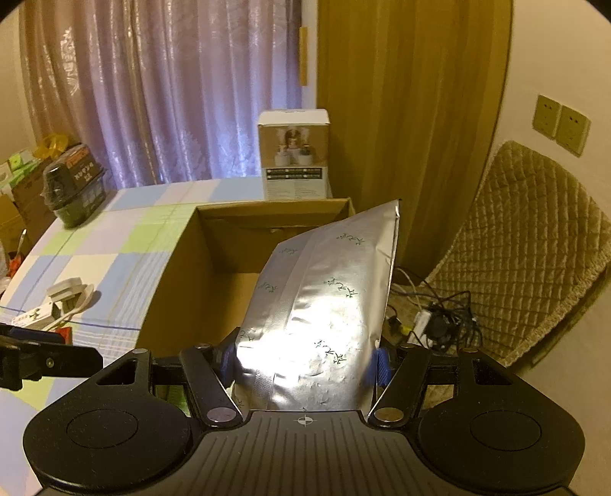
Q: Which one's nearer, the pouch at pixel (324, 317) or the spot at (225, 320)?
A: It looks like the pouch at pixel (324, 317) is nearer.
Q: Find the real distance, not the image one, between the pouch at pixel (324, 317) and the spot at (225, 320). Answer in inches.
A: About 11.8in, straight-line.
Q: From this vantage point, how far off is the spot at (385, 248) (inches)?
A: The spot at (385, 248) sits about 5.1in away.
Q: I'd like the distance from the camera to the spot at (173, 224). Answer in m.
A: Estimated at 0.557m.
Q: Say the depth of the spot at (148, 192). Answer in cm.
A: 66.8cm from the camera.
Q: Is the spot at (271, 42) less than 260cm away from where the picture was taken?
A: Yes
